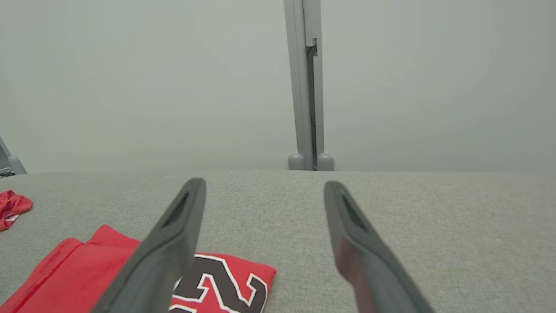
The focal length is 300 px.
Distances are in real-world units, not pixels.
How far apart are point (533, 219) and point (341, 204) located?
322mm

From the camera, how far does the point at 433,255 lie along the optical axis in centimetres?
26.9

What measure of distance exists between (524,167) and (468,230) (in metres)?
0.466

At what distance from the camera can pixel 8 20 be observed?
71.8 centimetres

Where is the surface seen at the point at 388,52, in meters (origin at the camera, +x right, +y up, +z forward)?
(0.207, 0.198, 0.584)

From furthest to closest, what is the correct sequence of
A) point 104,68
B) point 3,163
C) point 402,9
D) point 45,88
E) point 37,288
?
point 3,163 > point 45,88 > point 104,68 > point 402,9 > point 37,288

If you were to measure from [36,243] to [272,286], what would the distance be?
29.8 centimetres

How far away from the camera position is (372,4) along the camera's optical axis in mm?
551

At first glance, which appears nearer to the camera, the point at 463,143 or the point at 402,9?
the point at 402,9

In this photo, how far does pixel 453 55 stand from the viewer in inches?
22.13

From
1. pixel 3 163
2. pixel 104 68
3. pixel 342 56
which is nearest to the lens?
pixel 342 56

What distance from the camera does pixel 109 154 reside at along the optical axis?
86.5 cm

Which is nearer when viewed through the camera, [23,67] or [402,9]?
[402,9]

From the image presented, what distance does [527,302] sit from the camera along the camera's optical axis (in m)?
0.222

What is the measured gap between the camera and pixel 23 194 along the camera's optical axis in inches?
18.45

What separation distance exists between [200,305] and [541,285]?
0.268 metres

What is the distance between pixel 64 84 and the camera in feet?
2.551

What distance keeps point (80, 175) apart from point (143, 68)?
30.4 cm

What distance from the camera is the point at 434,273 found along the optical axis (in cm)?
25.1

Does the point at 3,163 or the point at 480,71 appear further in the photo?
the point at 3,163

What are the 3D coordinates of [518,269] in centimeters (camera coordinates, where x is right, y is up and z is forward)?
(20.3, -9.5, 24.8)

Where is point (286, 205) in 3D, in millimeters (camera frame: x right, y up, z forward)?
(9, -59, 357)

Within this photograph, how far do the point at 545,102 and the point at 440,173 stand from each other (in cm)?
33.1
